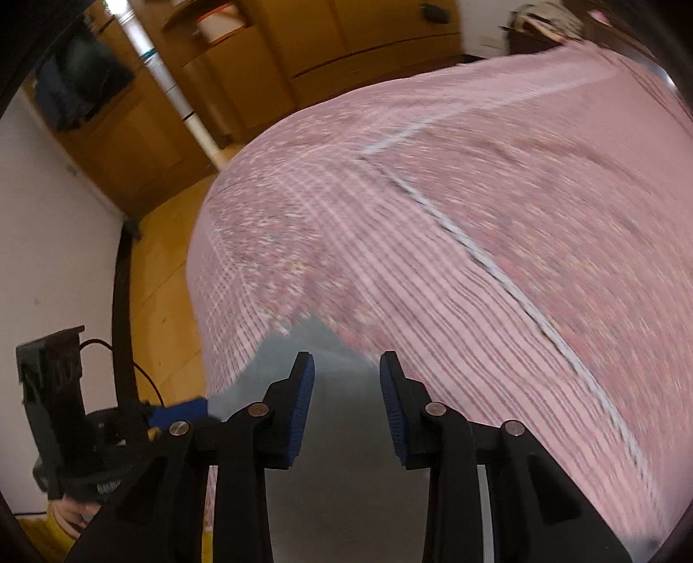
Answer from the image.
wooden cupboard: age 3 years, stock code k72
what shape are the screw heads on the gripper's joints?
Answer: round
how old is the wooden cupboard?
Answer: 3 years
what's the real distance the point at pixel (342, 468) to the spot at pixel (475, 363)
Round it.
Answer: Roughly 11 cm.
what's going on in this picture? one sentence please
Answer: a black two-fingered gripper is over a piece of grey cloth on a bed with a pink striped and floral cover, with wooden furniture and a door in the background.
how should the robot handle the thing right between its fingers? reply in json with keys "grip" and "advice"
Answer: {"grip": "pinch a fold", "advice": "close the fingers on a raised fold of the fabric and lift slowly so it doesn't slip or drag the cover along"}
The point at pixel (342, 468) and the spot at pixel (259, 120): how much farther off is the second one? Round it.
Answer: Roughly 111 cm.
